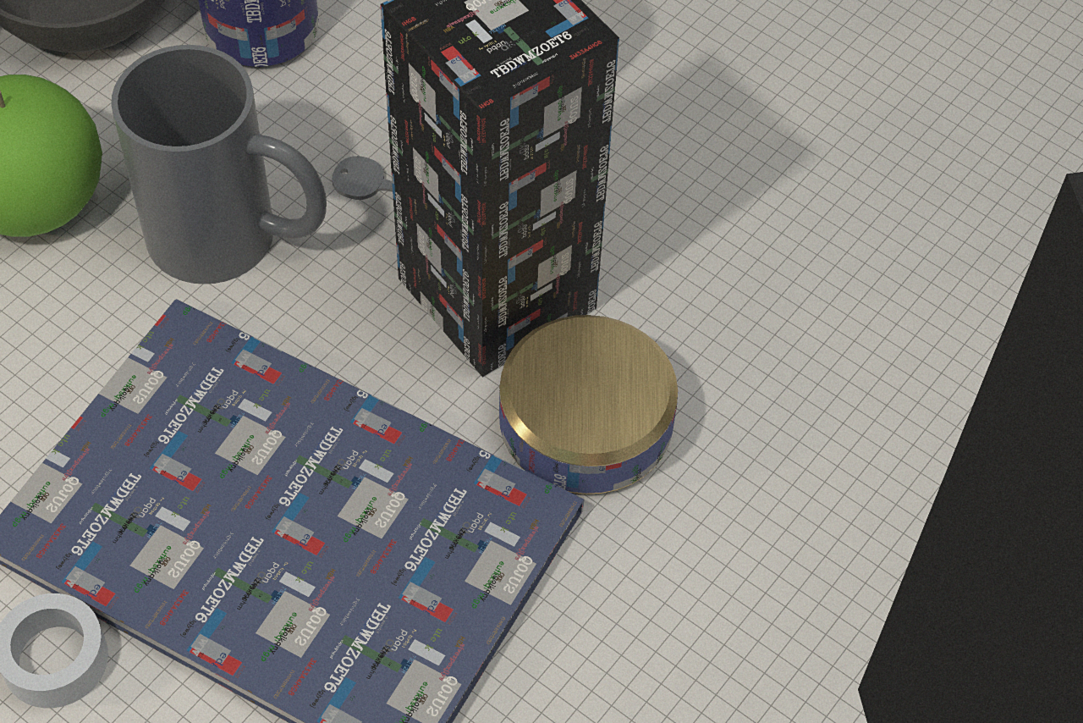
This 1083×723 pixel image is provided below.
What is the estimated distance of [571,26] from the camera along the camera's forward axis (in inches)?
31.40

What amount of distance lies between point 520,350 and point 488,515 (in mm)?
82

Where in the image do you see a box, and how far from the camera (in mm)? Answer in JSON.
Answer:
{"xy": [498, 162], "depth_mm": 806}

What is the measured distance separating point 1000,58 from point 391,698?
511mm

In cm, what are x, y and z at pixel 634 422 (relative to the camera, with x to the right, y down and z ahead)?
(4.4, 2.8, 88.5)

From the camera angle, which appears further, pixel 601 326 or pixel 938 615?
pixel 601 326

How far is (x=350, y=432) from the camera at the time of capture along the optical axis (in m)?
0.905

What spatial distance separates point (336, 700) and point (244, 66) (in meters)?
0.388

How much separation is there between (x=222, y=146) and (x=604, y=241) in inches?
8.33

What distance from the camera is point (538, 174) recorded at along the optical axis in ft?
2.736

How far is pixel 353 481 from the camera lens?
89.0 cm

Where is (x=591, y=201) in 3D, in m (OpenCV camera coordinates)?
(0.023, -0.075, 0.880)

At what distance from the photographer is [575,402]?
0.890m

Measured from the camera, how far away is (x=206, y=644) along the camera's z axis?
84.3 centimetres

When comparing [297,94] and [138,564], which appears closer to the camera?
[138,564]

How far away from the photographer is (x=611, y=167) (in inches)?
39.93

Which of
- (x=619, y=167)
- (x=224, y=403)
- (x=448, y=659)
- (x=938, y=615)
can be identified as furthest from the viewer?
(x=619, y=167)

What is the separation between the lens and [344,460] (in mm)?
896
